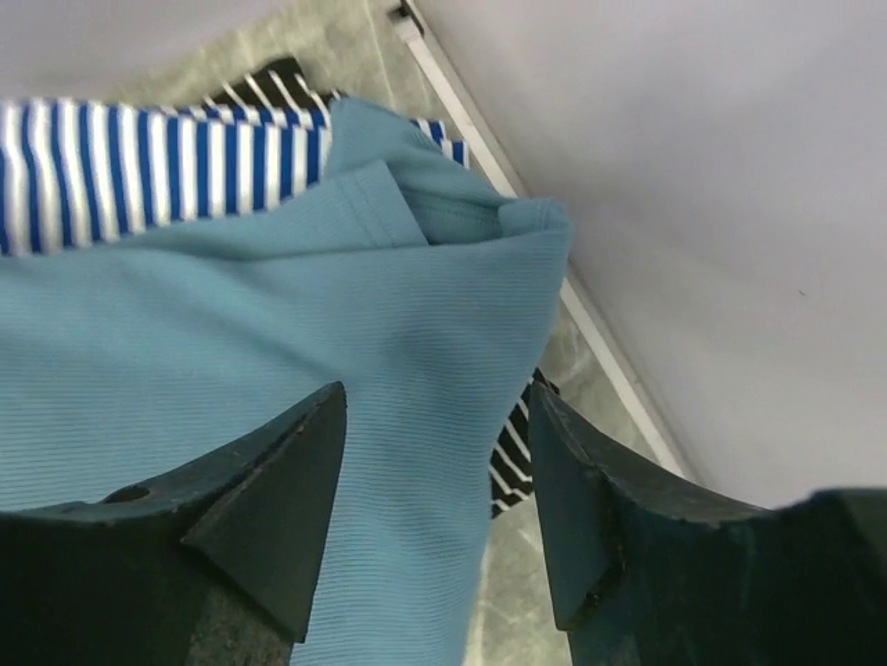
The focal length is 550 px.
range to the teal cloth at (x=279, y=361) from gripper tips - 6 cm
